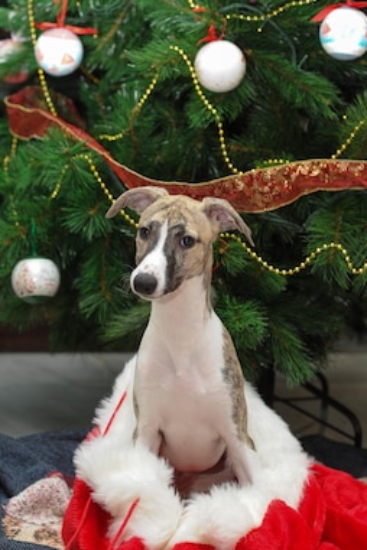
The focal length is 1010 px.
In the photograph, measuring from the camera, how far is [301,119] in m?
2.06

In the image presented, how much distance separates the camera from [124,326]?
198cm

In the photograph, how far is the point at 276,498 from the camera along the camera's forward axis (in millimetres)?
1543

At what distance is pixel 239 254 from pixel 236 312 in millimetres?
109

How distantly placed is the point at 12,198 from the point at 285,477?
0.96 meters

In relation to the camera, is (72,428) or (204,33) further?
(72,428)

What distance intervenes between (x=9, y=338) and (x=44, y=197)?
1156 millimetres

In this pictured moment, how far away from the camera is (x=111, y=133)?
208cm

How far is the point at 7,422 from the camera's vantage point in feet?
8.20

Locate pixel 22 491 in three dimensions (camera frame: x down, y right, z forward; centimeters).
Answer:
(39, -29, 184)

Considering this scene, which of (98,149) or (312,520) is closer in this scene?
(312,520)

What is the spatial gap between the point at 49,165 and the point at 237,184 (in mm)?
397

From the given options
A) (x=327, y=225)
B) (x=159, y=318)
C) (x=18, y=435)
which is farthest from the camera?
(x=18, y=435)

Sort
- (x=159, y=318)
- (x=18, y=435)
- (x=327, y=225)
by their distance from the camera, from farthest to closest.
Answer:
1. (x=18, y=435)
2. (x=327, y=225)
3. (x=159, y=318)

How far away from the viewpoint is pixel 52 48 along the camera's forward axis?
207 cm

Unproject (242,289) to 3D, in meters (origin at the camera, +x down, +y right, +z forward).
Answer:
(0.03, 0.12, 2.01)

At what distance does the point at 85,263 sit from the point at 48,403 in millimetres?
704

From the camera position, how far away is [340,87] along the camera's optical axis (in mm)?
2078

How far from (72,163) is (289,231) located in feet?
1.47

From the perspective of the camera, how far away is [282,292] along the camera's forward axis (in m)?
2.06

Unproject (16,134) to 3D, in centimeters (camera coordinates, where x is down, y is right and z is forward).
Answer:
(-31, -37, 224)

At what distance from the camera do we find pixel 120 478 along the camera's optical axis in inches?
60.1

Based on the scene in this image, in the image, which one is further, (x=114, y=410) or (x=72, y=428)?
(x=72, y=428)
